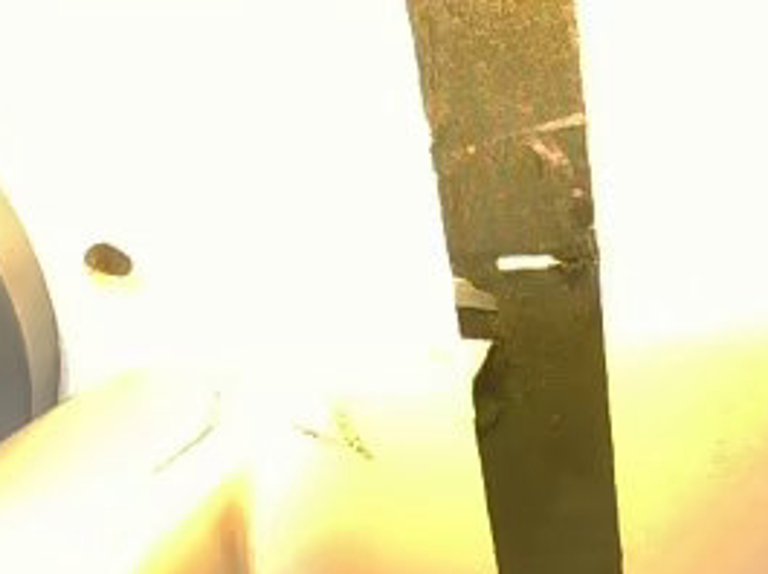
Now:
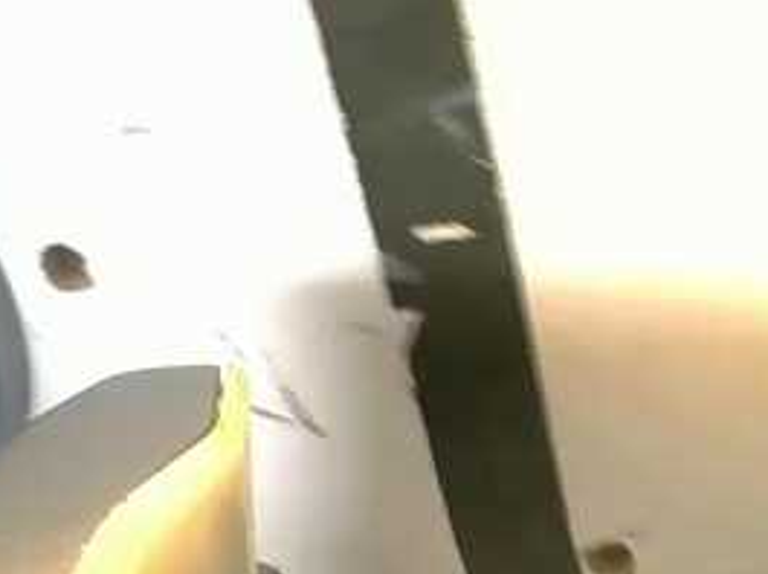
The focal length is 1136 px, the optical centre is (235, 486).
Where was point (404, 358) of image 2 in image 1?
[467, 386]
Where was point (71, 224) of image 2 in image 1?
[118, 223]
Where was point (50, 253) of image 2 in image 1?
[95, 252]
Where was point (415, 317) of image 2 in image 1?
[484, 345]
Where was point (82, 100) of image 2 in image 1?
[146, 94]
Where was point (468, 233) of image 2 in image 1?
[552, 264]
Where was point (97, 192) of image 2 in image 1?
[152, 192]
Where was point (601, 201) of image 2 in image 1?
[699, 241]
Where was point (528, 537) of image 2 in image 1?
out of view
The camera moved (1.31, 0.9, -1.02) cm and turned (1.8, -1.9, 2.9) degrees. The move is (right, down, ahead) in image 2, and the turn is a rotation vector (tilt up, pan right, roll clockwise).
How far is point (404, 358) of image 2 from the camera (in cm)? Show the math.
In image 1: (467, 386)
Lens distortion: small
Without the rotation = (467, 386) rotated by (-1.8, 1.9, -2.9) degrees = (501, 409)
Disparity in x = 501 − 404 = 97 px
Pixels from centre = 501 − 235 = 266 px
Depth = (focal length × move right − pixels from centre × move ahead) ÷ disparity = (1136 × 1.31 − 266 × (-1.02)) ÷ 97 = (1488.16 − (-271.32)) ÷ 97 = 1759.48 ÷ 97 = 18.1 cm
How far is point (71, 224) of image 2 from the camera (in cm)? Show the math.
In image 1: (118, 223)
Lens distortion: small
Without the rotation = (118, 223) rotated by (-1.8, 1.9, -2.9) degrees = (144, 266)
Disparity in x = 144 − 71 = 73 px
Pixels from centre = 144 − 235 = -91 px
Depth = (focal length × move right − pixels from centre × move ahead) ÷ disparity = (1136 × 1.31 − (-91) × (-1.02)) ÷ 73 = (1488.16 − 92.82) ÷ 73 = 1395.34 ÷ 73 = 19.1 cm
